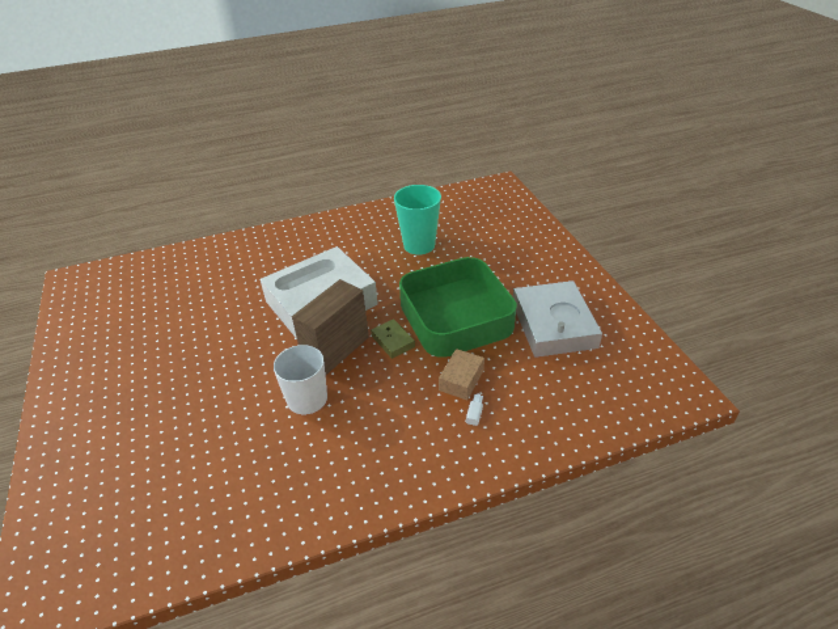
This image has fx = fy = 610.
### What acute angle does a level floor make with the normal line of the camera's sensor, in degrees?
approx. 42°

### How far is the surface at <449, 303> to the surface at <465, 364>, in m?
approx. 0.165 m

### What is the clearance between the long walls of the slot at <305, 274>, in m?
approx. 0.037 m

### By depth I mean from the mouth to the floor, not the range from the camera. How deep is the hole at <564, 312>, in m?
approx. 0.005 m

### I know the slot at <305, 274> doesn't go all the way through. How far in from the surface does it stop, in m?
approx. 0.017 m

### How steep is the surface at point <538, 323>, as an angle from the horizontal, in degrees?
approx. 0°

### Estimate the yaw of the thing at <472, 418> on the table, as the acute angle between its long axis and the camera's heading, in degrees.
approx. 18°

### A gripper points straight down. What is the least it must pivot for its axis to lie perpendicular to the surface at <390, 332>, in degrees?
approx. 1°

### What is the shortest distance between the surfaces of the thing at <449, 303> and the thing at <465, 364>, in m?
approx. 0.013 m

